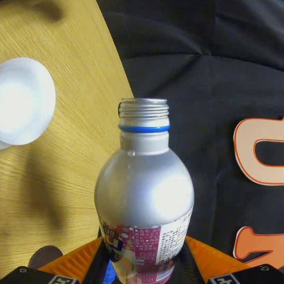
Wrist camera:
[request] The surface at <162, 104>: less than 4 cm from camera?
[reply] No.
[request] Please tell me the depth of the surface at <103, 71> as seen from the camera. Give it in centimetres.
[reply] Approx. 39.6 cm.
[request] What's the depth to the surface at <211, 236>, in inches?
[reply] Approx. 14.5 in.
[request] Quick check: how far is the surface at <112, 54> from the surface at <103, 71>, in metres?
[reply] Approx. 0.103 m.
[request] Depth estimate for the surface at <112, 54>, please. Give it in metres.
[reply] Approx. 0.438 m.
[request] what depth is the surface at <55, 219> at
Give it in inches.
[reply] Approx. 8.6 in.
